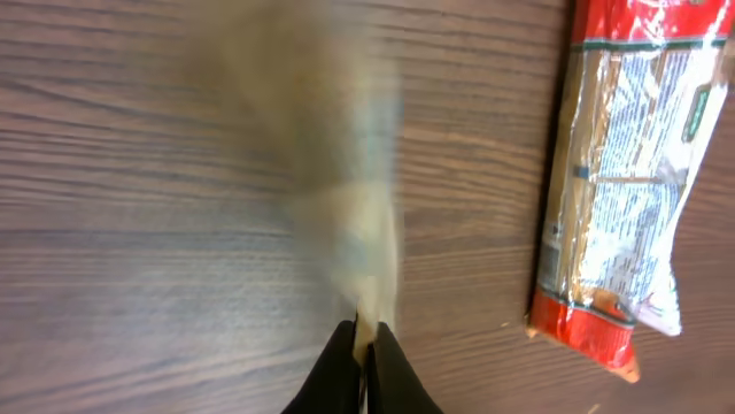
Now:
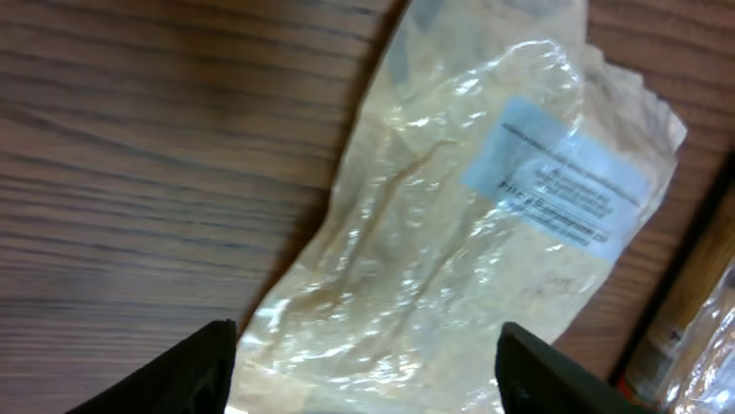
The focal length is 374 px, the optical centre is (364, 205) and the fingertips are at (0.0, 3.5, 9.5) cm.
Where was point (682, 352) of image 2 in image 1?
[562, 241]
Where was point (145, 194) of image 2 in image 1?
[106, 138]
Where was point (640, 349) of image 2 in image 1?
[542, 253]
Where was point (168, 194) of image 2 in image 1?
[122, 137]
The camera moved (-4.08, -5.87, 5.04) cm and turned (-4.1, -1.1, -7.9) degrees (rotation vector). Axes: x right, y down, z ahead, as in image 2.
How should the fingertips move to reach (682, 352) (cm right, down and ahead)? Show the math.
Match in image 1: (562, 241)
Lens distortion: small
Corrected for the turn = (562, 241) rotated by (4.1, 1.1, 7.9) degrees = (565, 242)
Parallax in x = 565 − 682 = -117 px
Pixels from centre = 565 − 364 = 201 px
Depth = (focal length × move right − pixels from centre × move ahead) / parallax = (374 × (-4.08) − 201 × 5.04) / (-117) = (-1525.92 − 1013.04) / (-117) = -2538.96 / (-117) = 21.7 cm
Right of the camera ≈ 18.7 cm
Down from the camera ≈ 8.6 cm
Offset = (right, down, depth) − fingertips = (18.7, 8.6, 21.7) − (0.0, 3.5, 9.5) = (18.7, 5.1, 12.2) cm
Would closing now pinch that exact spot? no
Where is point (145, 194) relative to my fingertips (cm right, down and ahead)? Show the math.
Match in image 1: (106, 138)
Lens distortion: small
Corrected for the turn = (106, 138) rotated by (4.1, 1.1, 7.9) degrees = (125, 76)
Parallax in y = 76 − 194 = -118 px
Pixels from centre = 76 − 205 = -129 px
Depth = (focal length × move down − pixels from centre × move ahead) / parallax = (374 × (-5.87) − (-129) × 5.04) / (-118) = (-2195.38 − (-650.16)) / (-118) = -1545.22 / (-118) = 13.1 cm
Right of the camera = (x − centre x) × depth / focal length = (145 − 364) × 13.1 / 374 = -7.7 cm
Down from the camera = (y − centre y) × depth / focal length = (194 − 205) × 13.1 / 374 = -0.4 cm
Offset = (right, down, depth) − fingertips = (-7.7, -0.4, 13.1) − (0.0, 3.5, 9.5) = (-7.7, -3.9, 3.6) cm
Would closing now pinch that exact spot? no
